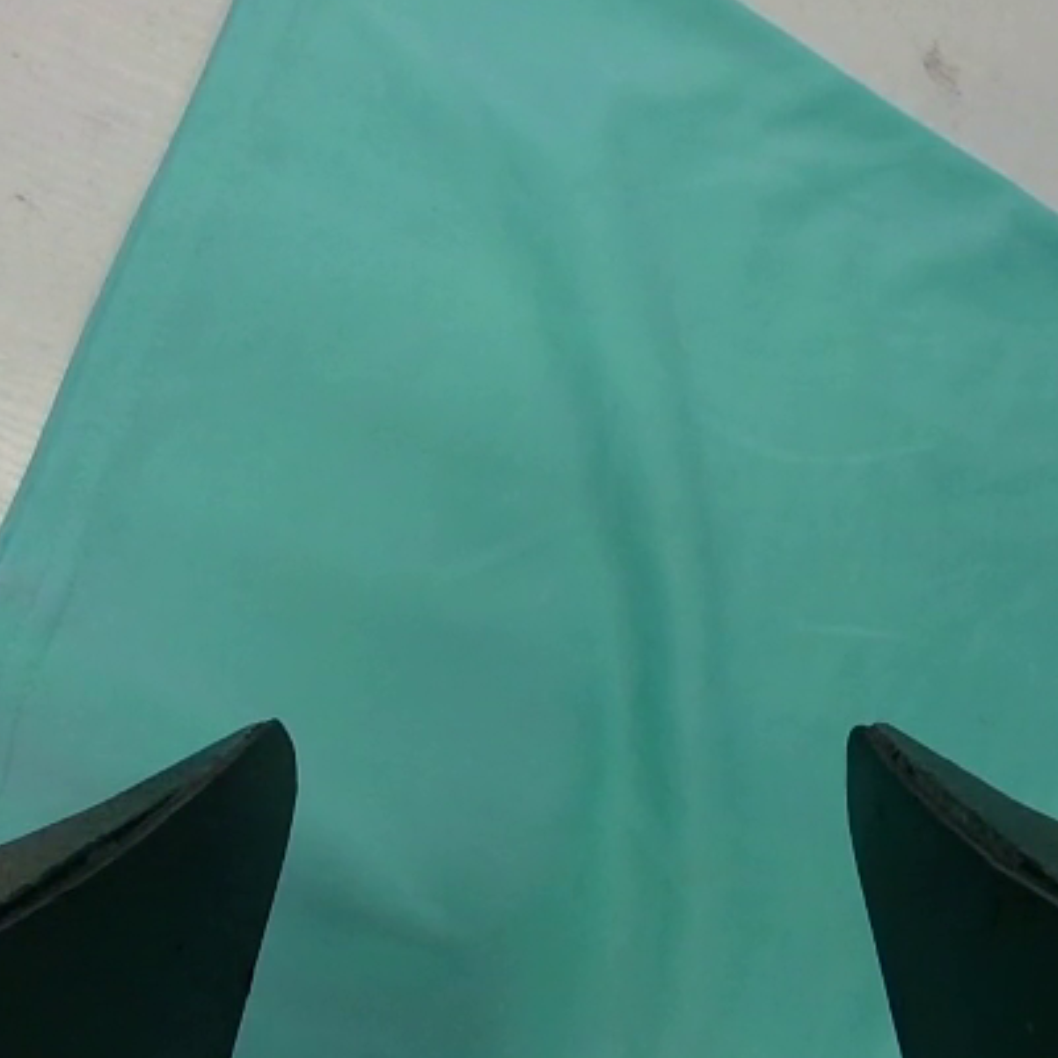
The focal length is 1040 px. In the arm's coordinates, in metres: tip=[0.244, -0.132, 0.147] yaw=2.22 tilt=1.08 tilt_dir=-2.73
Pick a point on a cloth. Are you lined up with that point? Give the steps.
Cloth: pixel (579, 415)
Going straight down, the gripper lands at: (385, 756)
Offset right in the picture ≈ 0.051 m
Offset up in the picture ≈ 0.098 m
Picture right, in the arm's axes = (cos(yaw), sin(yaw)) = (cos(2.22), sin(2.22)) = (-0.605, 0.797)
Picture up, in the arm's axes = (-sin(yaw), cos(yaw)) = (-0.797, -0.605)
Move = offset right * picture right + offset up * picture up = 0.051 * (-0.605, 0.797) + 0.098 * (-0.797, -0.605) = (-0.109, -0.019) m
Target = tip + move = (0.244, -0.132) + (-0.109, -0.019) = (0.135, -0.151) m
Length of the move = sqrt((-0.109)^2 + (-0.019)^2) = 0.111 m
Lined up (within 0.02 m)? 0.111 >= 0.02, so no
